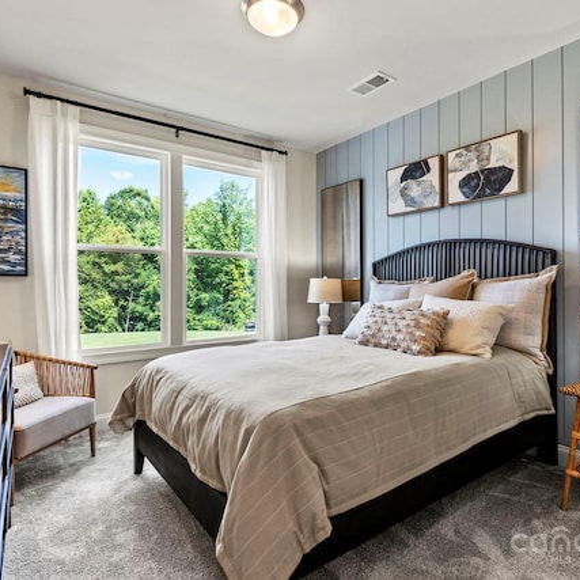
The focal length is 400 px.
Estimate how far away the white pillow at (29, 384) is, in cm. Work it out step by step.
Endpoints: (18, 364), (29, 404)
Actual span ≈ 27.4 cm
Apparent span = sqrt((29 - 18)^2 + (404 - 364)^2) = 41 px
Depth = focal length * actual span / apparent span = 400 * 27.4 / 41 = 267.3 cm
